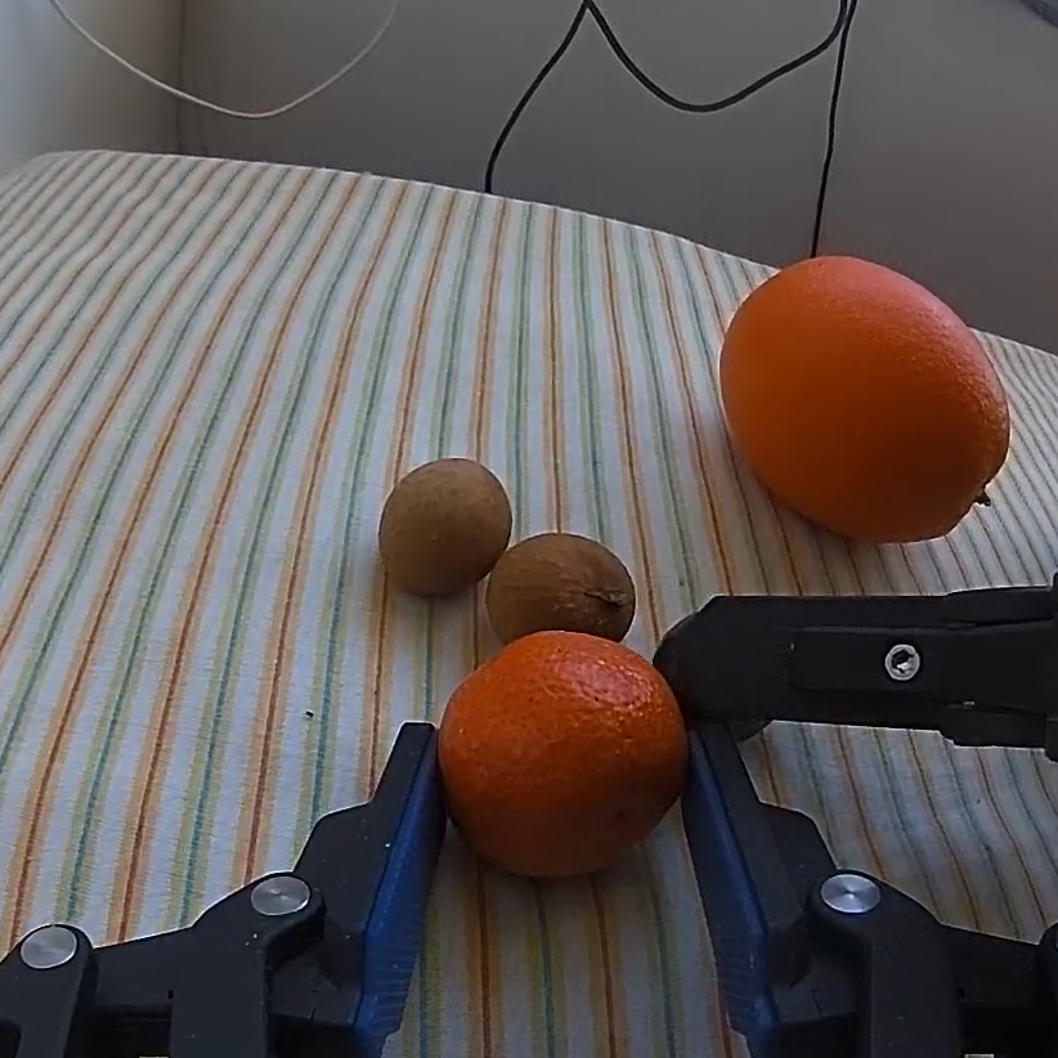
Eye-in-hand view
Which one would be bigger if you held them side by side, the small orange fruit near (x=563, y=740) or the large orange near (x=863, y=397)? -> The large orange.
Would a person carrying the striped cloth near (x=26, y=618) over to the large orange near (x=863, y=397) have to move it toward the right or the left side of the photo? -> Right.
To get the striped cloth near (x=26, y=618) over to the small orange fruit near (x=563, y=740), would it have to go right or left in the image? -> Right.
